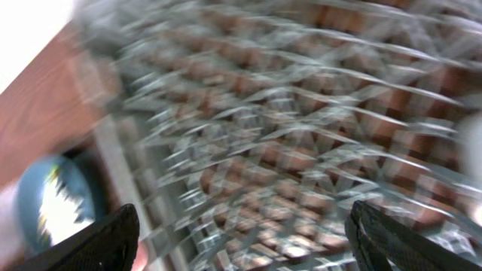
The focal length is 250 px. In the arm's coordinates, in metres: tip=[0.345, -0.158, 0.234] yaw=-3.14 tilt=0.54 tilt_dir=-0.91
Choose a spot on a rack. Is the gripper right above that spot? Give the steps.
Rack: pixel (286, 151)
Spot straight below the gripper: (302, 160)
Gap right in the image: about -0.020 m
Gap up in the image: about 0.011 m
Image right, in the arm's axes = (cos(yaw), sin(yaw)) = (cos(-3.14), sin(-3.14)) = (-1.000, -0.002)
Image up, in the arm's axes = (-sin(yaw), cos(yaw)) = (0.002, -1.000)
Move = gap right * image right + gap up * image up = -0.020 * (-1.000, -0.002) + 0.011 * (0.002, -1.000) = (0.020, -0.011) m
Goal = tip + move = (0.345, -0.158) + (0.020, -0.011) = (0.365, -0.169) m
Distance to move = sqrt(0.020^2 + (-0.011)^2) = 0.023 m
Lined up (within 0.02 m)? 0.023 >= 0.02, so no
